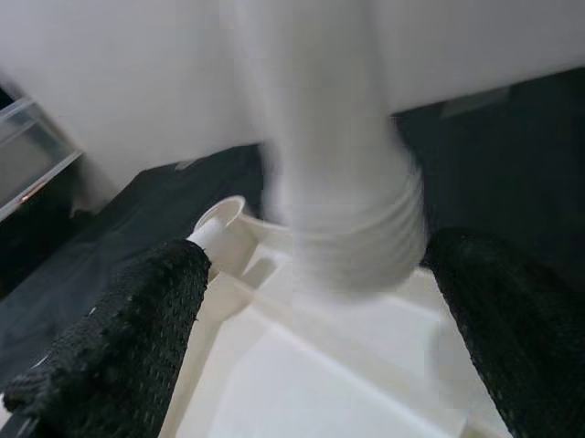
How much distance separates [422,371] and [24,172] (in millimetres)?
882

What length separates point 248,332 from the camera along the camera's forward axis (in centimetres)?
25.7

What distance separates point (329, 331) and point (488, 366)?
15.0cm

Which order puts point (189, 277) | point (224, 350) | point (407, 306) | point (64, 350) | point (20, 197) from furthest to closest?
1. point (20, 197)
2. point (224, 350)
3. point (407, 306)
4. point (189, 277)
5. point (64, 350)

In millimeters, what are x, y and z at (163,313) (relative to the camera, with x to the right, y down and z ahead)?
(-26, 19, 72)

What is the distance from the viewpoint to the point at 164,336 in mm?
72

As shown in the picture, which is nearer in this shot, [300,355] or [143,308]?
[143,308]

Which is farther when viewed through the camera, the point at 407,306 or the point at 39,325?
the point at 39,325

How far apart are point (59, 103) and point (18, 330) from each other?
47.1cm

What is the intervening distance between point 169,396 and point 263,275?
222mm

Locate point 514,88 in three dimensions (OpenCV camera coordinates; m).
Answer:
(0.202, -0.122, 0.339)

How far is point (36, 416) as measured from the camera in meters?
0.048

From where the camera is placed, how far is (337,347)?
208 mm

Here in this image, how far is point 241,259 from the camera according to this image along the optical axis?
31.5cm

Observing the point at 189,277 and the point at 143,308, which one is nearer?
the point at 143,308

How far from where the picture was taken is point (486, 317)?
0.075 meters

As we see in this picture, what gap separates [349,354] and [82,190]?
2.973 feet

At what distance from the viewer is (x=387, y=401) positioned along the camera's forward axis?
0.173m

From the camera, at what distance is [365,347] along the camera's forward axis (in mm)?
198

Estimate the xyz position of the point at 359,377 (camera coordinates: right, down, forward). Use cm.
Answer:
(3.3, 8.2, 18.9)

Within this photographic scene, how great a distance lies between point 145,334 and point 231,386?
18.7 centimetres

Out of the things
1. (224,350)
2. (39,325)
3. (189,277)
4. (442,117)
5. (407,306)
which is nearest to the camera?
(189,277)

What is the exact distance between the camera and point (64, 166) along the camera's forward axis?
2.626 ft
